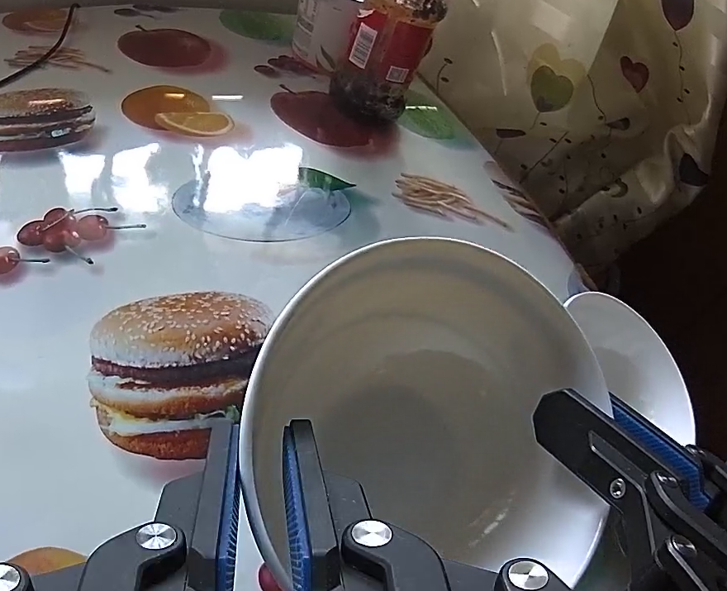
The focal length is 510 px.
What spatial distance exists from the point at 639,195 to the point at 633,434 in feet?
1.71

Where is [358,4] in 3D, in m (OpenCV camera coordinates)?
(0.006, -0.240, 0.374)

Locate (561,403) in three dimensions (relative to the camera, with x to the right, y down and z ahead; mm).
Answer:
(61, 32, 144)

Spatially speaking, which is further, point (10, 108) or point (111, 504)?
point (10, 108)

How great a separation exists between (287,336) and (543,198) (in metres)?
0.53

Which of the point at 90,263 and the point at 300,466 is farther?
the point at 90,263

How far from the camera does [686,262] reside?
0.84 metres

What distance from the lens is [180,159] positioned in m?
0.30

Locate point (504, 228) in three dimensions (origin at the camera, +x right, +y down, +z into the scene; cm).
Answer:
(10.9, -5.0, 37.8)

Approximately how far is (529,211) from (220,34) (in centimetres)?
33.1

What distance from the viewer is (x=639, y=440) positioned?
0.12m

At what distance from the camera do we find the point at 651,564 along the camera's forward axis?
8.5cm

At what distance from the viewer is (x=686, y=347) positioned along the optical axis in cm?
86.9

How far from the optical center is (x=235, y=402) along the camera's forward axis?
213 millimetres

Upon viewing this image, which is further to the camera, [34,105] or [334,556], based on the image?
[34,105]

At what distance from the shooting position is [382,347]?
0.15 meters

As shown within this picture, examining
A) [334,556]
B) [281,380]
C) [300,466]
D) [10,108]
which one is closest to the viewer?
[334,556]

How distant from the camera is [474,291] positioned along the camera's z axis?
0.16 m

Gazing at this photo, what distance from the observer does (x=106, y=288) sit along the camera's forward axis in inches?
8.69

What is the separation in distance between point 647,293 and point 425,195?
754 mm

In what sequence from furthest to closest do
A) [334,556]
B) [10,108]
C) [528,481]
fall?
[10,108], [528,481], [334,556]

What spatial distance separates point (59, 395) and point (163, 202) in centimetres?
13.1

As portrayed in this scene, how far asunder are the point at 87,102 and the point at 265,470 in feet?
1.02
